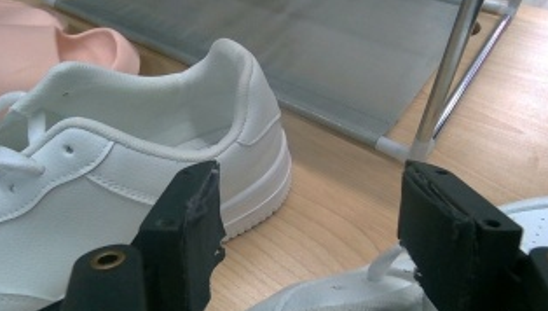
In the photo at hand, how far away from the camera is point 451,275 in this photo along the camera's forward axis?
0.077 meters

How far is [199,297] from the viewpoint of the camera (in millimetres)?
79

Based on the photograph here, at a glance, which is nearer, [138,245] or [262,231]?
[138,245]

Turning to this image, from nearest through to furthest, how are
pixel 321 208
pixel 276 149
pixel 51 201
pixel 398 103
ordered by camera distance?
1. pixel 51 201
2. pixel 276 149
3. pixel 321 208
4. pixel 398 103

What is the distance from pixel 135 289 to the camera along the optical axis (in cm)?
6.0

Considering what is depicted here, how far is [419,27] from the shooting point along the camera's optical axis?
394 mm

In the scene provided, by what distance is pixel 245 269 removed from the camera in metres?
0.226

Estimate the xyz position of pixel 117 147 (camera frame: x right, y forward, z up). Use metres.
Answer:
(-0.069, 0.169, 0.003)

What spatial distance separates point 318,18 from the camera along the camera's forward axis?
1.364 ft

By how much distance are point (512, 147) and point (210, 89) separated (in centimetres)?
22.6

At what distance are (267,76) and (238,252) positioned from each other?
0.177 meters

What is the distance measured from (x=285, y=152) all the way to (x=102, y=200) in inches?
4.38

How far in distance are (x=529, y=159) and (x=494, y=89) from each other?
0.264 feet

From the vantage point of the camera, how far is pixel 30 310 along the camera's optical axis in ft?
0.578

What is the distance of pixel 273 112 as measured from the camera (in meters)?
0.213

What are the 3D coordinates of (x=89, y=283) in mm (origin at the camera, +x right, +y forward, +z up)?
(-30, 61, -21)

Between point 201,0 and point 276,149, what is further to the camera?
point 201,0

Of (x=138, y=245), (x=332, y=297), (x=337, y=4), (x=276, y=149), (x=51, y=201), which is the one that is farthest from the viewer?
(x=337, y=4)

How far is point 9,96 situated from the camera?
188mm

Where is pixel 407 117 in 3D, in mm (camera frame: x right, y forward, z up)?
(107, 305, 30)

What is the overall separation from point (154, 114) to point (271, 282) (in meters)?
0.125

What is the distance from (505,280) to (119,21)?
0.454 metres

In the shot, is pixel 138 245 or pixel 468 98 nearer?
pixel 138 245
